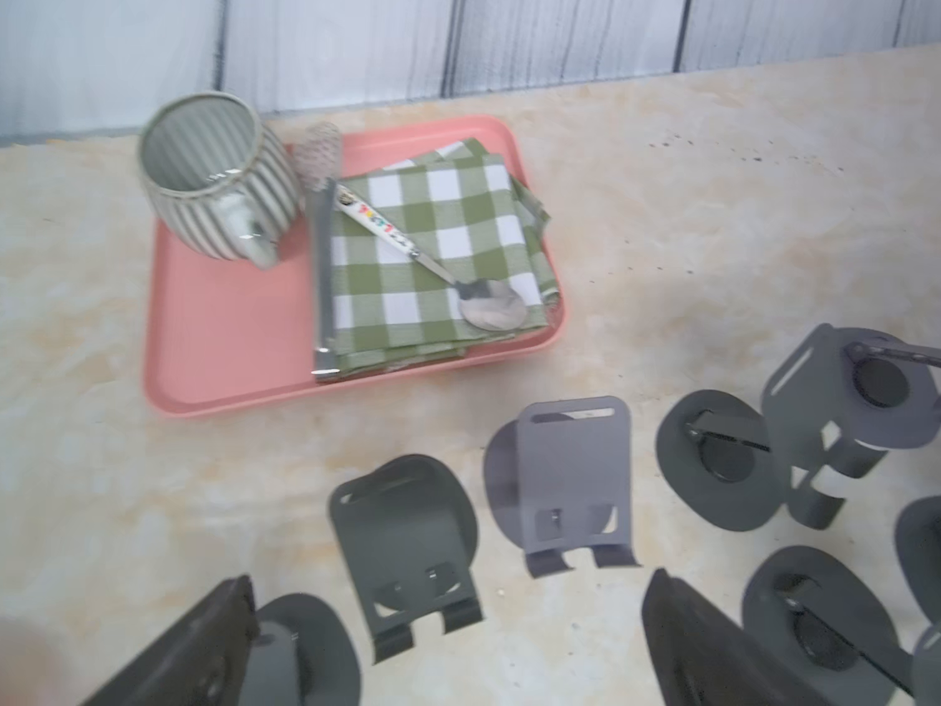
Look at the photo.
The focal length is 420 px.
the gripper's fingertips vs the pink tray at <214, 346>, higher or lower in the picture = lower
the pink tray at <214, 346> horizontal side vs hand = left
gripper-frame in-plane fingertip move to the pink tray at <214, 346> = 163 mm left / 45 mm down
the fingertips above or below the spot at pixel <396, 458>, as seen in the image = below
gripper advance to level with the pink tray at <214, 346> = 211 mm
